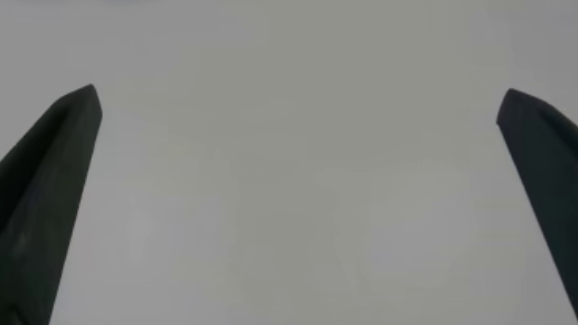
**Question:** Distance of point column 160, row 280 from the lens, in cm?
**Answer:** 25.2 cm.

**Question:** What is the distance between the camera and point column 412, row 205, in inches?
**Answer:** 11.4 in.

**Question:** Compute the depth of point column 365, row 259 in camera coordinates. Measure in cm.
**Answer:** 26.5 cm.

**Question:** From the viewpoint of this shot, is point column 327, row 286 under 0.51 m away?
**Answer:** Yes.

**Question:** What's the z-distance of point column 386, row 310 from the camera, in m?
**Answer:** 0.248 m.

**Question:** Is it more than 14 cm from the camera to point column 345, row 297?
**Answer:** Yes.

